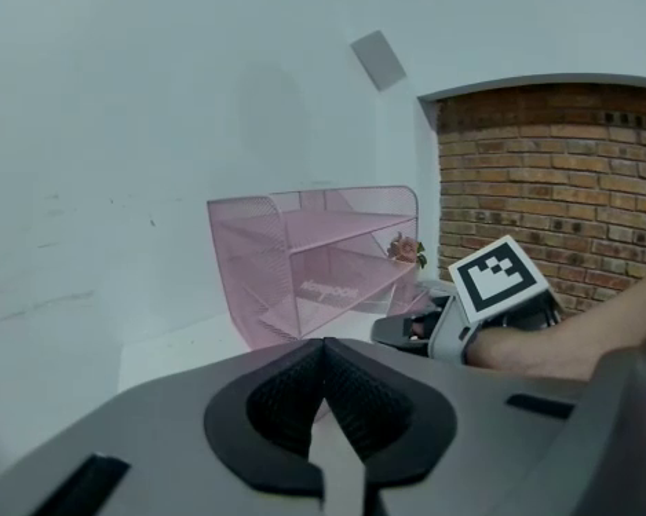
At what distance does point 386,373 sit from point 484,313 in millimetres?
107

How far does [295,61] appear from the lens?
0.457m

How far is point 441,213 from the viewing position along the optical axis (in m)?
0.839

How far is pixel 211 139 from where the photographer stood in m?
0.389

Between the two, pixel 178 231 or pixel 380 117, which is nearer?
pixel 178 231

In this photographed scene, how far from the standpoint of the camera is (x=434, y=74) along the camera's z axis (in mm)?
539

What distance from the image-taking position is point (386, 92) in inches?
26.29

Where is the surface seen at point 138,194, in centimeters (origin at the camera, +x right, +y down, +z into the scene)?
(-37.0, -12.2, 32.3)

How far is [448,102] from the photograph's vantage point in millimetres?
657

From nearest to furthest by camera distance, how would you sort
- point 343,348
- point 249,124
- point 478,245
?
point 343,348
point 249,124
point 478,245

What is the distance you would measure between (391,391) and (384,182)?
844 mm

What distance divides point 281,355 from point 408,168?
80.6 cm

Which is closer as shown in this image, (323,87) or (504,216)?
(323,87)

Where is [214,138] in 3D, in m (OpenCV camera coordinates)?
(-0.246, -0.267, 0.392)

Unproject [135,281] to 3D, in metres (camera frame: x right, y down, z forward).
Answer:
(-0.392, 0.055, 0.349)

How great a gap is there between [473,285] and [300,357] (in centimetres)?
14.6

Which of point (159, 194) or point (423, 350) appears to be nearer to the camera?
point (423, 350)

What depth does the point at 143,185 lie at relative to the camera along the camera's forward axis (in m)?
0.325

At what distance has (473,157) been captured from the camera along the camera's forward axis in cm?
67.0

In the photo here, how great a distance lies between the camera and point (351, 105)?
0.626 meters

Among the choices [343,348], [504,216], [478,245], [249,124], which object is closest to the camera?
[343,348]

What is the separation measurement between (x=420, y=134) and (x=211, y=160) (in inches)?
29.04

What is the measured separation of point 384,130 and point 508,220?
0.608 meters
